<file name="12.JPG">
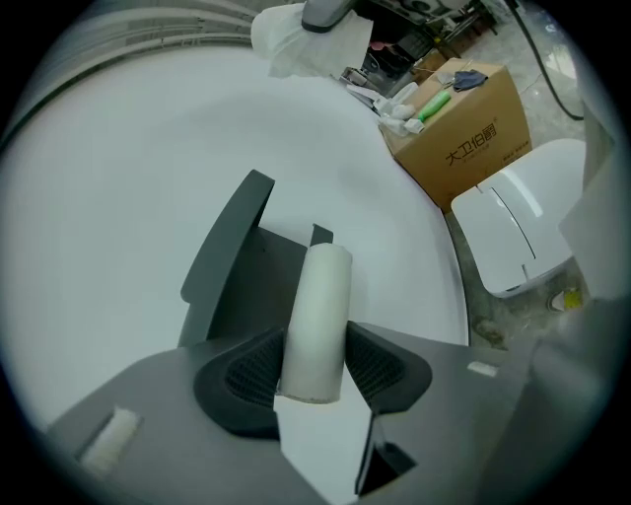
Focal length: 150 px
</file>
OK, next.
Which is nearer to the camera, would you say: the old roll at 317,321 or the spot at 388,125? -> the old roll at 317,321
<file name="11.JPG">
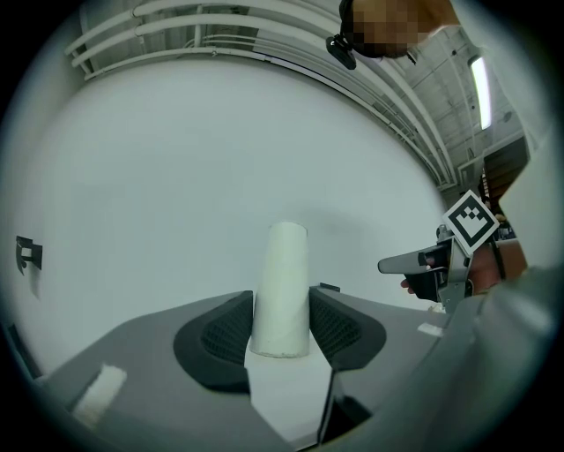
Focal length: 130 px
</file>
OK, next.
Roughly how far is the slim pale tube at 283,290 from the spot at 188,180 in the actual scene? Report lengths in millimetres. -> around 390 mm
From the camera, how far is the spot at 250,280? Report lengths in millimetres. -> around 321 mm
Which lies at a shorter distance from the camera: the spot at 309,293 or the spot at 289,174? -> the spot at 309,293
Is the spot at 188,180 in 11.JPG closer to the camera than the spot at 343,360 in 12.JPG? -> no
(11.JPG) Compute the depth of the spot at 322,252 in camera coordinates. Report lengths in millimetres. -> around 410 mm
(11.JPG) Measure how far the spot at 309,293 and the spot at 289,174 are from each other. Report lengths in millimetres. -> around 405 mm
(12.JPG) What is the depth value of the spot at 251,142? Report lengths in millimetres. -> around 232 mm
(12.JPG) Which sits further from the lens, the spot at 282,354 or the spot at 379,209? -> the spot at 379,209
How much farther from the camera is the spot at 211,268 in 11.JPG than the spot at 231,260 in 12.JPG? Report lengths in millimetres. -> 217 mm
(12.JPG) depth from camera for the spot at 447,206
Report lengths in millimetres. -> around 866 mm
